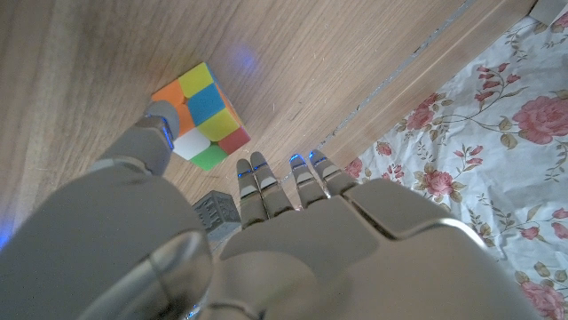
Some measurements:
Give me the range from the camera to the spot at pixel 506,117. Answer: Estimated at 39.9 centimeters.
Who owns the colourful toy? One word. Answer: Unknown
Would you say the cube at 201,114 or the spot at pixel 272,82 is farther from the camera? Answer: I'd go with the spot at pixel 272,82.
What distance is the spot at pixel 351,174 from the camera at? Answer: 60.4 centimeters or so.
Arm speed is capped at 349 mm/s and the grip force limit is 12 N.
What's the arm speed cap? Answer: 349 mm/s
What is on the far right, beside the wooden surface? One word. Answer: Fabric
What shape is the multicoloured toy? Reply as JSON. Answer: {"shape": "cube"}
